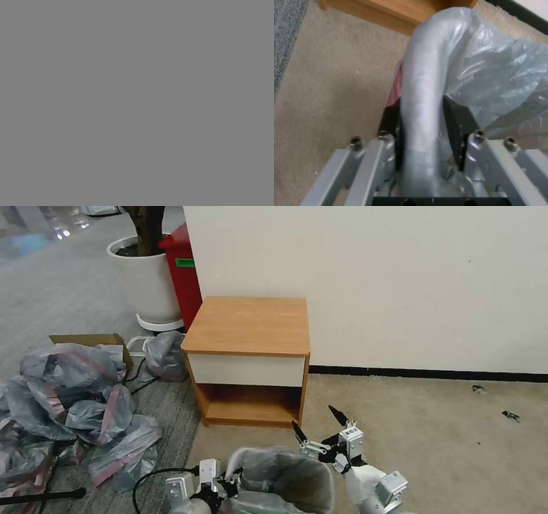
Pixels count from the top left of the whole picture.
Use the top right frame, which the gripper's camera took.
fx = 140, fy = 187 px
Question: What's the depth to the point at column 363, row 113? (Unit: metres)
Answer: 0.345 metres

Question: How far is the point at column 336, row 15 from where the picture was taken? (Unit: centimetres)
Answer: 39.0 centimetres

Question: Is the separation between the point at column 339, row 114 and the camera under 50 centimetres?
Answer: yes

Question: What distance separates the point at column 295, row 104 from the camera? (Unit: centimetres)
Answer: 30.1 centimetres

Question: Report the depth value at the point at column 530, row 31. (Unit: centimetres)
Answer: 80.7 centimetres

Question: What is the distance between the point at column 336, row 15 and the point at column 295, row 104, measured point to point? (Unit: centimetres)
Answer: 21.1 centimetres

